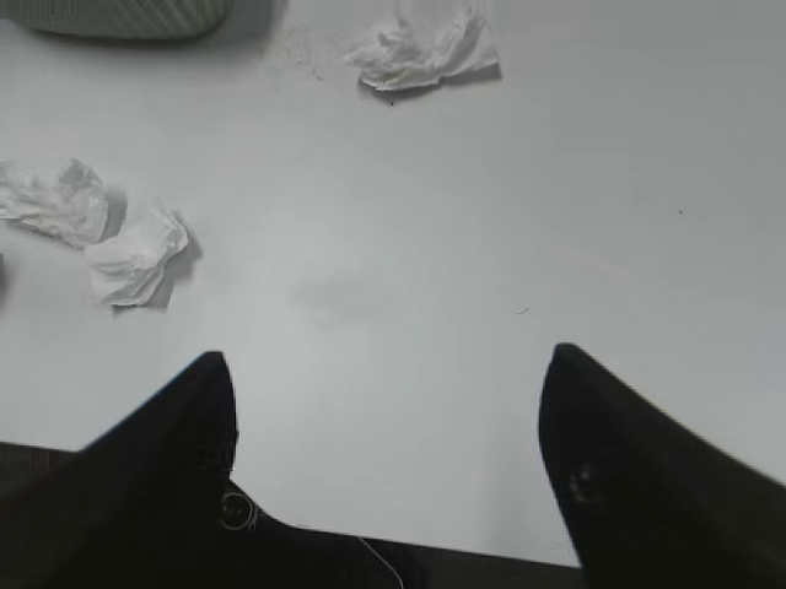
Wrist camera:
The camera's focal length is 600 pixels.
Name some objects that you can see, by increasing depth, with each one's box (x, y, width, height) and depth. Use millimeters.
crumpled white tissue: [85, 202, 104, 105]; 383 mm
crumpled white tissue: [344, 5, 155, 86]; 395 mm
crumpled white tissue: [0, 160, 108, 89]; 396 mm

